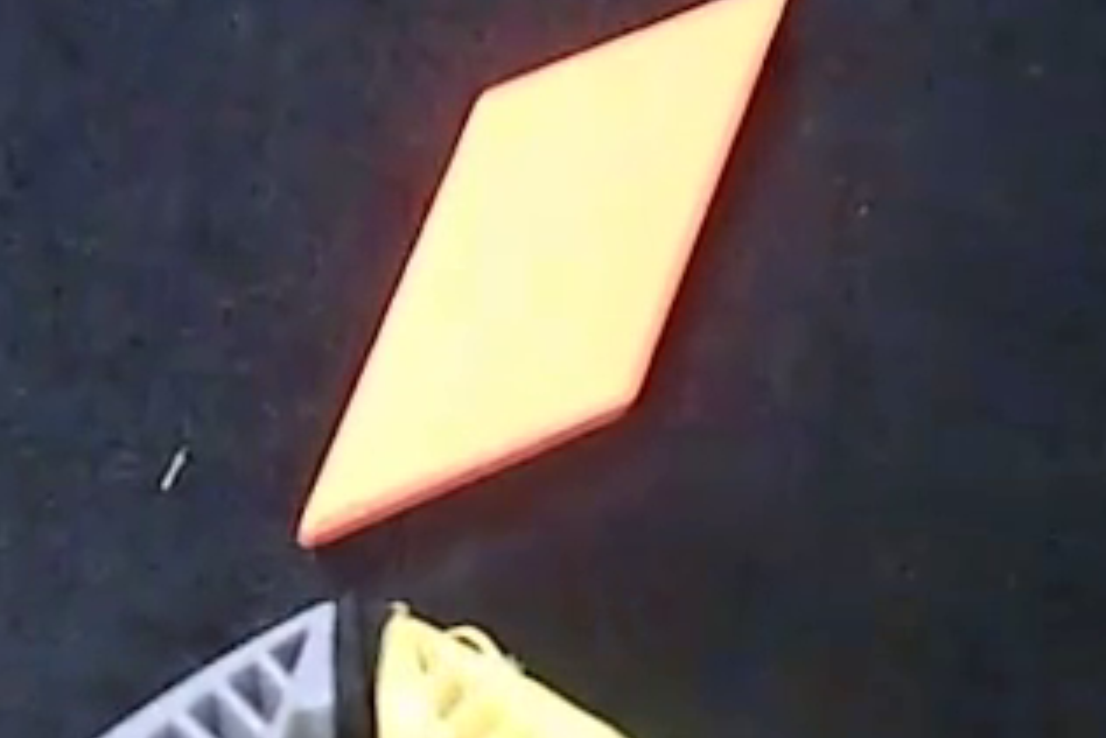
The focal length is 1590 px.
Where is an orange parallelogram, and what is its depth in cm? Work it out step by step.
Location: (554, 257)
Edge pixels: (429, 213), (671, 313)
Apparent size = √((671 − 429)² + (313 − 213)²) = 262 px
True size ≈ 2.7 cm
Distance from the camera = focal length × true size ÷ apparent size = 1590 × 2.7 ÷ 262 = 16.4 cm
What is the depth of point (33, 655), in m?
0.155
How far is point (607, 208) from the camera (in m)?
0.166
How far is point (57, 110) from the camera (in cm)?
16.7
